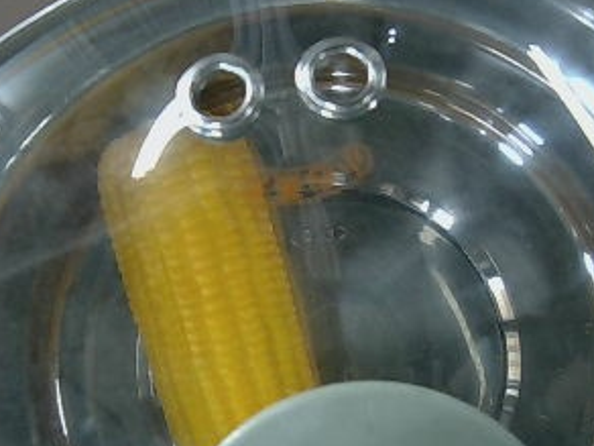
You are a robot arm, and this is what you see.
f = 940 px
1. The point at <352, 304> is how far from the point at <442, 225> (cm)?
about 3.7 centimeters
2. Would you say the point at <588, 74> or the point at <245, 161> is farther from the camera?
the point at <245, 161>
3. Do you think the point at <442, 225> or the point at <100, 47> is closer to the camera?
the point at <100, 47>
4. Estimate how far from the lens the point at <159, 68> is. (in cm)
about 22.4 centimeters
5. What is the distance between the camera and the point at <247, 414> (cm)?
about 26.2 centimeters
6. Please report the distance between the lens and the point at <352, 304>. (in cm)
about 28.3 centimeters
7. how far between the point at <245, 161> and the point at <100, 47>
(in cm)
about 5.7 centimeters
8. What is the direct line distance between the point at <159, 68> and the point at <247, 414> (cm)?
about 9.9 centimeters
